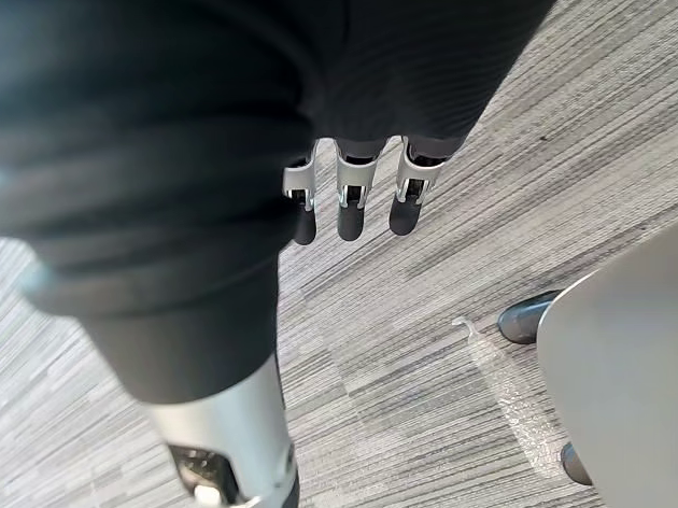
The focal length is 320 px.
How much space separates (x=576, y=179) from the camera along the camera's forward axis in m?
0.522

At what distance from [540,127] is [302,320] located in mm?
568

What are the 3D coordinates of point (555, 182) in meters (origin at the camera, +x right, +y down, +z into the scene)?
(0.346, -0.113, 0.533)

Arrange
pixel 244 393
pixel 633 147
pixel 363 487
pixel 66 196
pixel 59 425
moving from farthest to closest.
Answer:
pixel 59 425 → pixel 363 487 → pixel 633 147 → pixel 244 393 → pixel 66 196

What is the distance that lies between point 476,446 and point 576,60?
2.143ft

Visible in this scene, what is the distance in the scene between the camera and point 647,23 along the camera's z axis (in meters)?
0.500

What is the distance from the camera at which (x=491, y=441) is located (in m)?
0.540

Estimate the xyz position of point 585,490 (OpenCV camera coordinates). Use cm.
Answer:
(37.6, 35.9, 48.0)

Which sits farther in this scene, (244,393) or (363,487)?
(363,487)

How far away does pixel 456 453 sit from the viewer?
22.02 inches

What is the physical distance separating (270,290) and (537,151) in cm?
61.6

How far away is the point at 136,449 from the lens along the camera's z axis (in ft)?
3.034

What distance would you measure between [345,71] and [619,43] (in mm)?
687

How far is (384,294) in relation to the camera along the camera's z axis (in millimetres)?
641

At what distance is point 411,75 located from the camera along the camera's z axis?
6.8 cm

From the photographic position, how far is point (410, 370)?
0.606 metres

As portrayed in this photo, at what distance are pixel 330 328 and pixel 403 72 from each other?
0.649 meters

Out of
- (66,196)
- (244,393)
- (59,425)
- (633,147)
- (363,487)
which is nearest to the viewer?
(66,196)

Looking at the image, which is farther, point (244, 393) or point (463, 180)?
point (463, 180)

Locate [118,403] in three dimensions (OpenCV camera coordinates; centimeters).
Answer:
(-69.0, 46.9, 98.4)

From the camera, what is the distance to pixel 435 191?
61.5 centimetres

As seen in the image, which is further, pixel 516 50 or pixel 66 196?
pixel 516 50

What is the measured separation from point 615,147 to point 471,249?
24.9 centimetres
